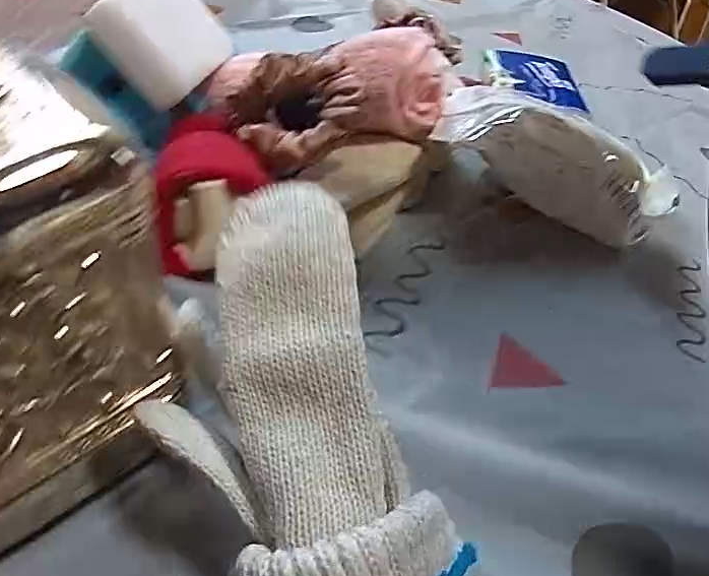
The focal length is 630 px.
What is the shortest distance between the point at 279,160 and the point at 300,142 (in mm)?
10

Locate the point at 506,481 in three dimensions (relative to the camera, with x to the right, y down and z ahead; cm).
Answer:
(4.3, 5.3, 16.4)

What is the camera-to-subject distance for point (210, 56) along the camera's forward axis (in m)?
0.29

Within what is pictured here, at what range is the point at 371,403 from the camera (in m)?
0.13

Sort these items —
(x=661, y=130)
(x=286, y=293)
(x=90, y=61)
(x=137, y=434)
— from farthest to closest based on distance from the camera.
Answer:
(x=661, y=130)
(x=90, y=61)
(x=137, y=434)
(x=286, y=293)

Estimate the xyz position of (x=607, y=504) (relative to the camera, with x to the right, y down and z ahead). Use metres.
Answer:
(0.073, 0.059, 0.160)

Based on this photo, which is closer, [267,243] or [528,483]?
[267,243]

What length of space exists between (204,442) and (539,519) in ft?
0.30

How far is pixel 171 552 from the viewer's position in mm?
147

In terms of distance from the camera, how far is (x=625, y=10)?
1764 millimetres

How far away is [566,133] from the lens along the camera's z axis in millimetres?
239

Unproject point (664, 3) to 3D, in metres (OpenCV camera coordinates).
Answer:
(0.938, -0.945, 1.636)

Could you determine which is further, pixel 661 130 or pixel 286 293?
pixel 661 130

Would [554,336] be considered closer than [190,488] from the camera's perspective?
No

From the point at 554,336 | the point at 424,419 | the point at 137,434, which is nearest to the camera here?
the point at 137,434

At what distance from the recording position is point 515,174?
254 millimetres

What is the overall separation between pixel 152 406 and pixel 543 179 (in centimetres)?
18.2

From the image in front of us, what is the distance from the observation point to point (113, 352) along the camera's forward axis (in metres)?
0.14

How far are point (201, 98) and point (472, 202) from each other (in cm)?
13.0

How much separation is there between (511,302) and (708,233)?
5.09 inches

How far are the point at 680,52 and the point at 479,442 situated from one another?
193mm

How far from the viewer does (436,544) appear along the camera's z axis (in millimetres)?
112

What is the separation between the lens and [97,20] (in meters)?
0.23
